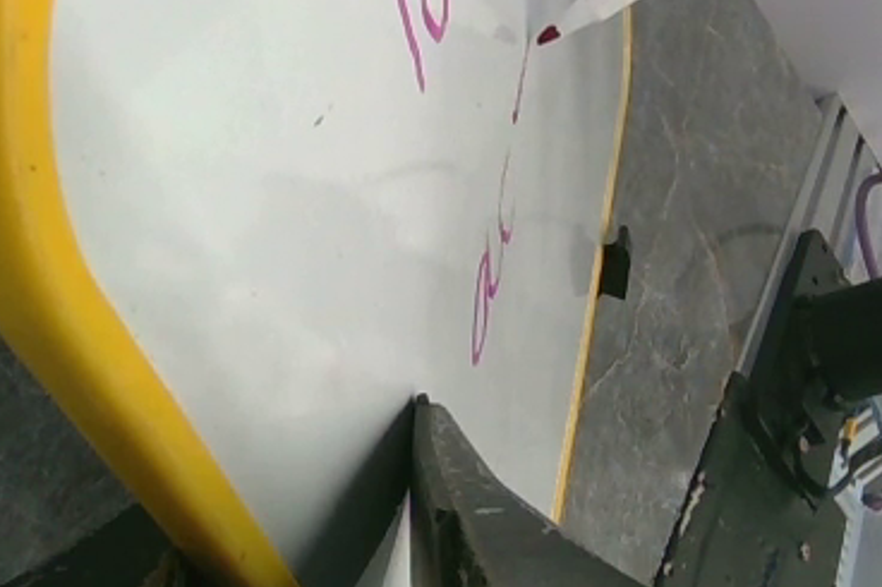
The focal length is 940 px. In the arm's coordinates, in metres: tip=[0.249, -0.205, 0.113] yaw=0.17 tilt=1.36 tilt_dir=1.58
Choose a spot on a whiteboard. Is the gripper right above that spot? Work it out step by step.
Whiteboard: pixel (334, 192)
Going straight down, the gripper lands at: (326, 431)
Offset right in the picture ≈ -0.029 m
Offset up in the picture ≈ 0.013 m
Picture right, in the arm's axes = (cos(yaw), sin(yaw)) = (cos(0.17), sin(0.17)) = (0.986, 0.169)
Picture up, in the arm's axes = (-sin(yaw), cos(yaw)) = (-0.169, 0.986)
Move = offset right * picture right + offset up * picture up = -0.029 * (0.986, 0.169) + 0.013 * (-0.169, 0.986) = (-0.031, 0.008) m
New position = tip + move = (0.249, -0.205) + (-0.031, 0.008) = (0.218, -0.197) m
Distance to move = sqrt((-0.031)^2 + 0.008^2) = 0.032 m
Lined up (within 0.02 m)? 0.032 >= 0.02, so no
